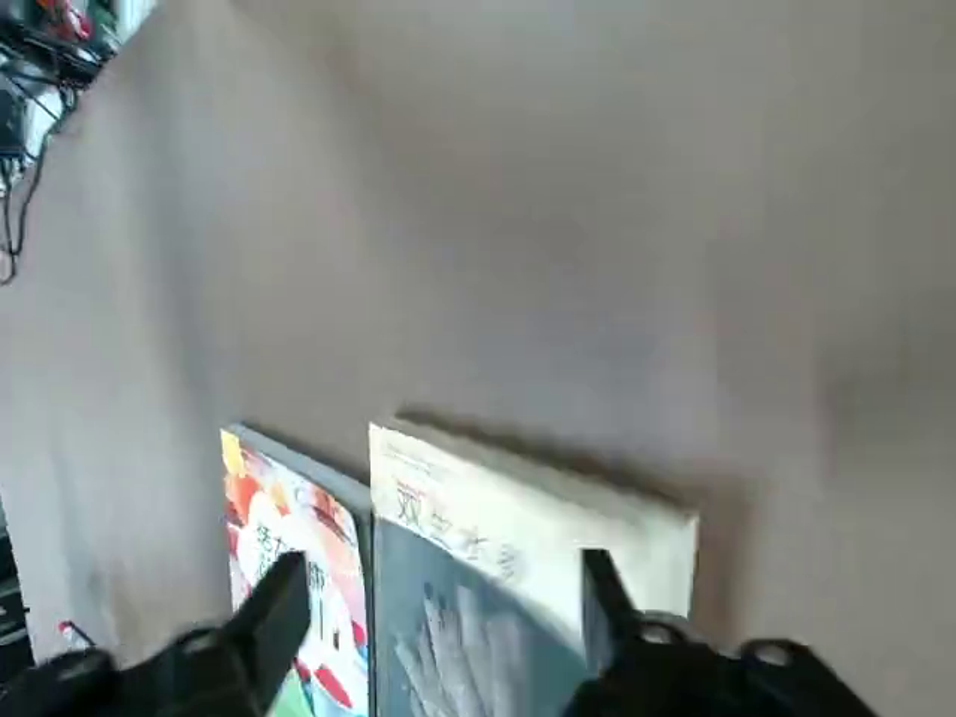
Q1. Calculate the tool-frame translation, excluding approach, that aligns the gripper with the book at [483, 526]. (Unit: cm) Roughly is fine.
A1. right 1 / down 3

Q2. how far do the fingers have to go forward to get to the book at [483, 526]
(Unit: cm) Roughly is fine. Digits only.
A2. 9

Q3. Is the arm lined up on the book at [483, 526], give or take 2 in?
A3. Yes.

